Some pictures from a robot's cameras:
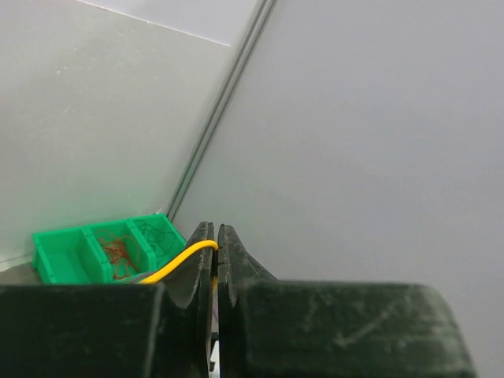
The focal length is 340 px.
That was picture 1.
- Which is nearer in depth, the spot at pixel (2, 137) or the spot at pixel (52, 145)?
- The spot at pixel (2, 137)
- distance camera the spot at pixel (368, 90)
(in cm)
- 75 centimetres
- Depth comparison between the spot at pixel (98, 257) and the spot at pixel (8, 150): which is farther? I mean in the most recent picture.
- The spot at pixel (98, 257)
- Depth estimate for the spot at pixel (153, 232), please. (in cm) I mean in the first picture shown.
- 98 centimetres
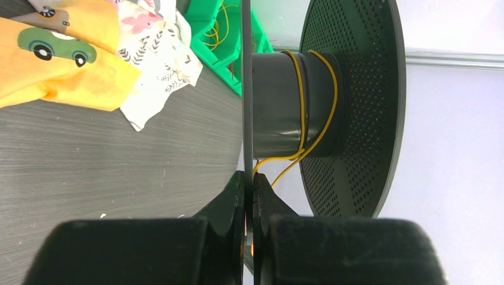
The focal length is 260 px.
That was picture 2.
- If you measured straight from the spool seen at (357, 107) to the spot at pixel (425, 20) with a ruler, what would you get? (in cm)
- 67 centimetres
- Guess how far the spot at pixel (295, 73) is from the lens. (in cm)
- 16 centimetres
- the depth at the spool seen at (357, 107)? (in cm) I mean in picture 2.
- 14 centimetres
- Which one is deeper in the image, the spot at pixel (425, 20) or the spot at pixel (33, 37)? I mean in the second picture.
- The spot at pixel (425, 20)
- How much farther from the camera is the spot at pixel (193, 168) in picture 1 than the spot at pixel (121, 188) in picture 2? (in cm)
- 57 centimetres
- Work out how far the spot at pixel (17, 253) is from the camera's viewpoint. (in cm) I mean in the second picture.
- 33 centimetres
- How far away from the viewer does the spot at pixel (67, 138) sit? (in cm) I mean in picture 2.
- 36 centimetres
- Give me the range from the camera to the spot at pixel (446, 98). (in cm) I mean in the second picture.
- 75 centimetres
